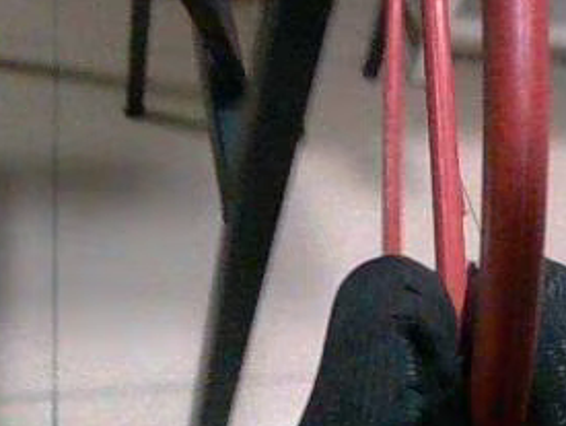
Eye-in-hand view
The point at (447, 422) — depth?
=> 6.2 cm
Of the point at (422, 375) and the point at (9, 332), which is a longer way from the camera?
=> The point at (9, 332)
Tell me how far into the scene the point at (231, 375) sits, measured from the camera.
=> 56.9 cm
The point at (56, 229) — depth?
=> 100.6 cm
Can you tell how far the point at (536, 422) is from the camera?
=> 6.1 cm
Can you tell how far the point at (227, 173) is from the camera?
=> 50.6 cm
